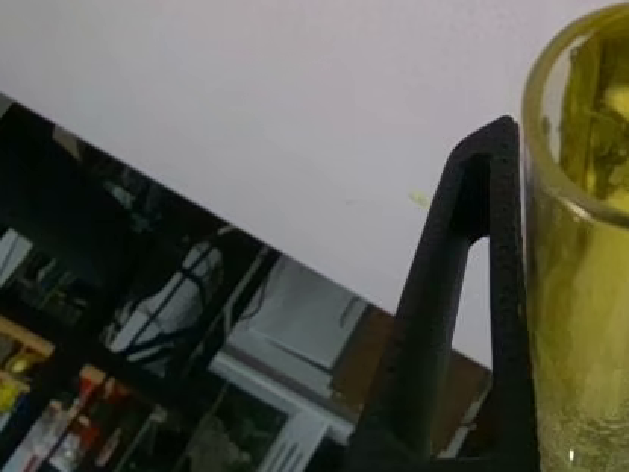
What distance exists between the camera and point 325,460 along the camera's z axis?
2.926 metres

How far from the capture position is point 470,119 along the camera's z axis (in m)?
0.265

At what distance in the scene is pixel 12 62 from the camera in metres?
0.454

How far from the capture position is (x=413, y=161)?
31.2 cm

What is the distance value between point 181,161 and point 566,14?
0.894 ft

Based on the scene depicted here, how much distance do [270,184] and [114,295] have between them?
1.171m

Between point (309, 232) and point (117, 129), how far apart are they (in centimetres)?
9.6

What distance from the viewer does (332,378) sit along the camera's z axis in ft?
8.461

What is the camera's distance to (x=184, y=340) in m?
2.191

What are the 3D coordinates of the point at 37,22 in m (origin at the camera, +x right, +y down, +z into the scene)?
(-0.101, -0.081, 0.393)

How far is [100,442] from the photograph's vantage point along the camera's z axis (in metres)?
2.167

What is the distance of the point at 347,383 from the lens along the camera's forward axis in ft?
8.254

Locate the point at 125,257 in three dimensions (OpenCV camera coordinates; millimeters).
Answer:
(-266, 29, 1523)

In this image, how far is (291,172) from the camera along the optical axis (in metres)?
0.384

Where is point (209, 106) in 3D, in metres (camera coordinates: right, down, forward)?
(-0.036, -0.047, 0.369)
